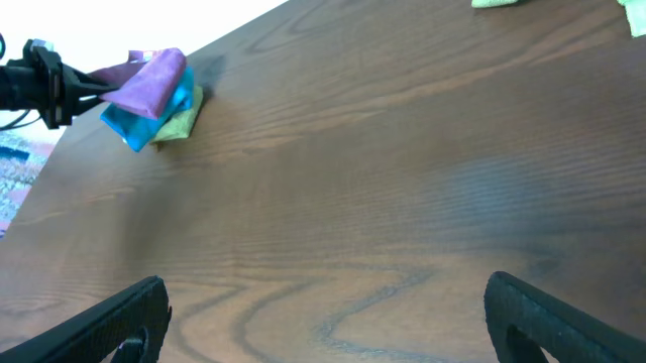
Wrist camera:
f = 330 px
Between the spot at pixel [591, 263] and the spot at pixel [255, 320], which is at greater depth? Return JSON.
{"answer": "spot at pixel [255, 320]"}
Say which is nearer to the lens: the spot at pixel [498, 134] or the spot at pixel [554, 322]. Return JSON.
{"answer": "spot at pixel [554, 322]"}
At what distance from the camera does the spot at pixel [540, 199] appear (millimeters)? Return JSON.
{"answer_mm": 242}
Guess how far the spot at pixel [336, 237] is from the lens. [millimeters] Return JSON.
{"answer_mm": 316}
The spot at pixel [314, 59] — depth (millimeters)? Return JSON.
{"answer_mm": 473}
